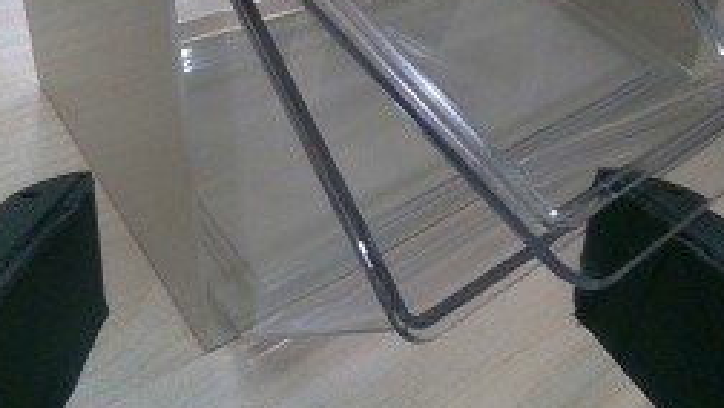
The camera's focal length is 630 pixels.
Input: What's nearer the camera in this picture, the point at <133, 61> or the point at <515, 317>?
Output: The point at <133, 61>.
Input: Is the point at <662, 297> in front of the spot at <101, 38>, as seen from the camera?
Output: Yes.
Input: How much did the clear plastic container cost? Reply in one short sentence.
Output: The photo can't show what it cost.
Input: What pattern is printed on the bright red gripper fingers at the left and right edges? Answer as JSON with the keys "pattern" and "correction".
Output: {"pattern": null, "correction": "The gripper fingers are not bright red; they are very dark, nearly black, with no printed pattern visible."}
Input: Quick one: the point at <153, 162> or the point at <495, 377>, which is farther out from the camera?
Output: The point at <495, 377>.
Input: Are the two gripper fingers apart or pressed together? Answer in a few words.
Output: Wide apart
